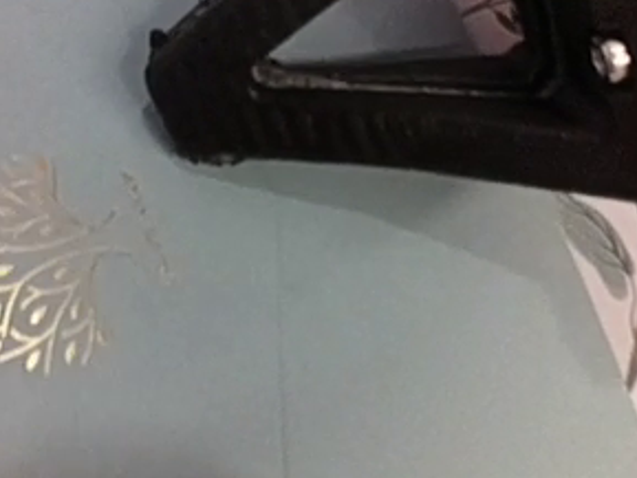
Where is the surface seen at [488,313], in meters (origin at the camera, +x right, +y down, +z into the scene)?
(0.029, 0.013, 0.125)

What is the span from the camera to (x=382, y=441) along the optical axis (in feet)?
0.366

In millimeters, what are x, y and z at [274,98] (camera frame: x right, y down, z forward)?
(-6, -19, 102)

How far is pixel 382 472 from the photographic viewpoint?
11.0cm

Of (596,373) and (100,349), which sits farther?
(596,373)

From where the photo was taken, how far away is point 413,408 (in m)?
0.115

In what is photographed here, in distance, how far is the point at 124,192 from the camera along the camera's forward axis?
110mm

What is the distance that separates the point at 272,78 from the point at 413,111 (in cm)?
2.0

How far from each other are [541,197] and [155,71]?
2.95 inches

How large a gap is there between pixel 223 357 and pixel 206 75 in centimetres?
4.0

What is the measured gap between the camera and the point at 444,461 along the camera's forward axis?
4.48 inches

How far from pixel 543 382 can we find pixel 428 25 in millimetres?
71

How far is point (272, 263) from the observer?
11.4 centimetres

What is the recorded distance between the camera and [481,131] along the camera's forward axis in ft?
0.325

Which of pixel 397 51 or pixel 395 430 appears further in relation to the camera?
pixel 397 51

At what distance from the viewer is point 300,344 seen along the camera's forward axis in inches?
4.40

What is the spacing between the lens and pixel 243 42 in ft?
0.321

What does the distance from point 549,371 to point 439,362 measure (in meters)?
0.022

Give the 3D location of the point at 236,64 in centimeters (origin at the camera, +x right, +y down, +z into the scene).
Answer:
(-1.1, -2.4, 10.0)

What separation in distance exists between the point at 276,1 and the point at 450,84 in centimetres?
3.2

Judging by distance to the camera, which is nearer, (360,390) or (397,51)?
(360,390)
